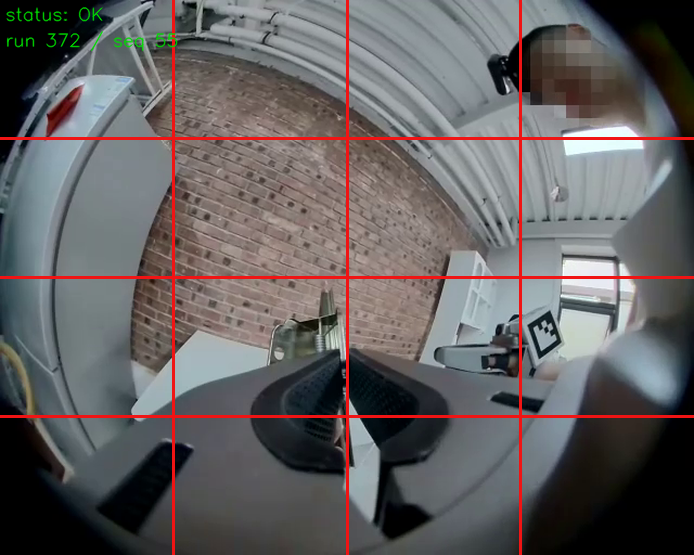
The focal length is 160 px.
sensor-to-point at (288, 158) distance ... 80.3 centimeters
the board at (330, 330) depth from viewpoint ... 11.1 centimeters
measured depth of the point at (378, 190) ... 109.9 centimeters
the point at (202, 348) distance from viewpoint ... 55.9 centimeters
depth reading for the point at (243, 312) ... 77.4 centimeters
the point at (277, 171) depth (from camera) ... 78.5 centimeters
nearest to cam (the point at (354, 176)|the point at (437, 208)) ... The point at (354, 176)
